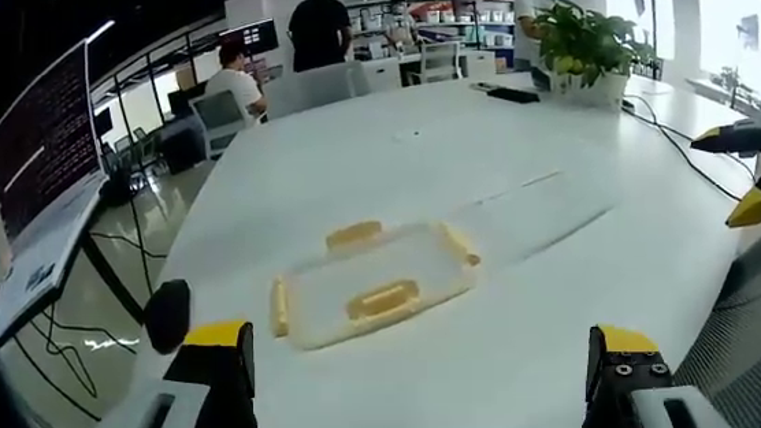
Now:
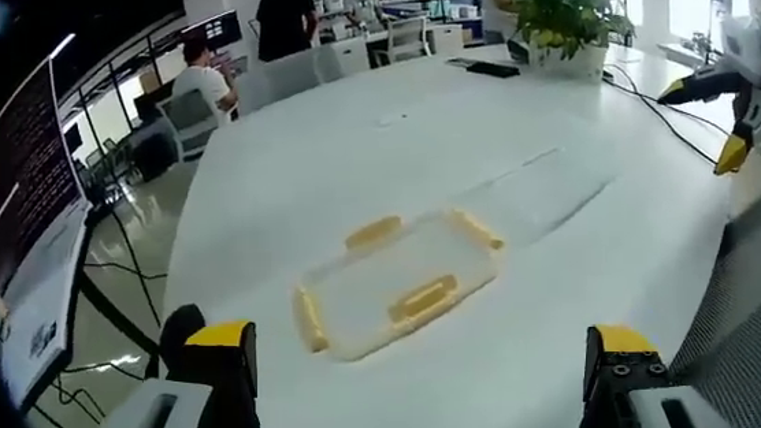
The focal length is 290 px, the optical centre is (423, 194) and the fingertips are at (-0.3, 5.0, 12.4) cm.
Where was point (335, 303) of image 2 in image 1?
[307, 296]
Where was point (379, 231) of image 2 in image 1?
[359, 234]
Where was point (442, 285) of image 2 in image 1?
[403, 289]
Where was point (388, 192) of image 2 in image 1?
[384, 199]
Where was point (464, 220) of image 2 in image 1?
[446, 234]
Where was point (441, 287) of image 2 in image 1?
[401, 291]
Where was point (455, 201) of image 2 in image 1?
[445, 216]
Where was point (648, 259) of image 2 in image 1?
[640, 289]
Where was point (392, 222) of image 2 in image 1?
[372, 227]
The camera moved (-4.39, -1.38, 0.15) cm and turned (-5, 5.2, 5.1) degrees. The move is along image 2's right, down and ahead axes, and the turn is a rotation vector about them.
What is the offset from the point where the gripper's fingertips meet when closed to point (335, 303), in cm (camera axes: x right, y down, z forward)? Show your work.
Same point in image 1: (307, 296)
Lens distortion: too large to triangulate
Depth ≈ 24.8 cm
Right of the camera ≈ -8.2 cm
Down from the camera ≈ 10.1 cm
From the fingertips = (right, down, depth) - fingertips = (-8.2, 10.1, 24.8) - (-0.3, 5.0, 12.4) = (-7.9, 5.1, 12.4) cm
Would closing now pinch that exact spot? no
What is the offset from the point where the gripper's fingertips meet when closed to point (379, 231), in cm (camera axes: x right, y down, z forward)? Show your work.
Same point in image 1: (359, 234)
Lens distortion: small
Corrected for the turn = (359, 234) rotated by (5, -5.2, -5.1) degrees = (334, 216)
Shift in x = 334 - 379 = -45 px
Pixels from centre = 334 - 423 = -89 px
Depth = (focal length * move right - pixels from centre * move ahead) / shift = (290 * (-4.39) - (-89) * 0.15) / (-45) = (-1273.1 - (-13.35)) / (-45) = -1259.75 / (-45) = 28.0 cm
Right of the camera = (x - centre x) * depth / focal length = (379 - 423) * 28.0 / 290 = -4.2 cm
Down from the camera = (y - centre y) * depth / focal length = (231 - 194) * 28.0 / 290 = 3.6 cm
From the fingertips = (right, down, depth) - fingertips = (-4.2, 3.6, 28.0) - (-0.3, 5.0, 12.4) = (-3.9, -1.4, 15.6) cm
Would closing now pinch that exact spot? no
